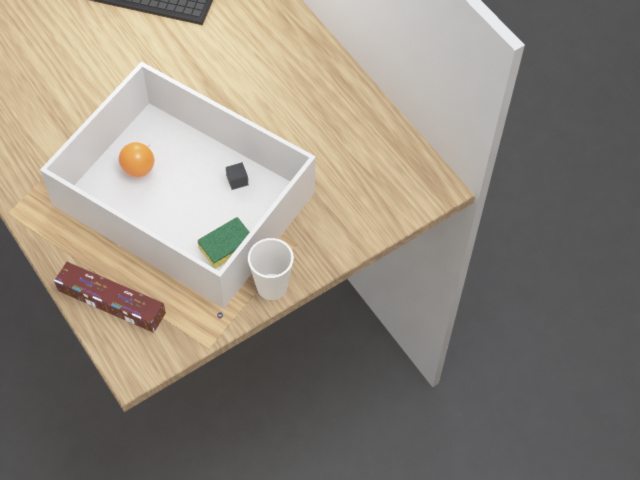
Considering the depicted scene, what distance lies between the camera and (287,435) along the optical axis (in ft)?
9.57

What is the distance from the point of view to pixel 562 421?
2945 mm

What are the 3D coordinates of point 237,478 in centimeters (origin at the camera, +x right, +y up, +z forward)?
(-20.5, -59.4, 285.8)

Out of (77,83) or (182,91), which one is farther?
(77,83)

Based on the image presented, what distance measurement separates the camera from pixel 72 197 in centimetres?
209.1

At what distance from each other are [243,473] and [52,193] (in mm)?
1037

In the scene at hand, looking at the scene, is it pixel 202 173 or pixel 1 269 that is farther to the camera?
pixel 1 269

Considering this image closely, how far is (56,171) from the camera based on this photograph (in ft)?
6.95

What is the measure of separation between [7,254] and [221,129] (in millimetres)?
1201

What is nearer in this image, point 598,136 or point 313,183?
point 313,183

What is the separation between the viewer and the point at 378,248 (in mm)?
2146

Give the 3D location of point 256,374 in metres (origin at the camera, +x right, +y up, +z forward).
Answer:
(-0.166, -0.351, 3.001)

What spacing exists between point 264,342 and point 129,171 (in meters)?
0.99

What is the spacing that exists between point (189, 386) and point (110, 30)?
3.303 ft

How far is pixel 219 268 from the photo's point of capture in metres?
2.11

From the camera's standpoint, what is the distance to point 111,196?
2.19 meters

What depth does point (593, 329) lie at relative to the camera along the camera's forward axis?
10.103ft
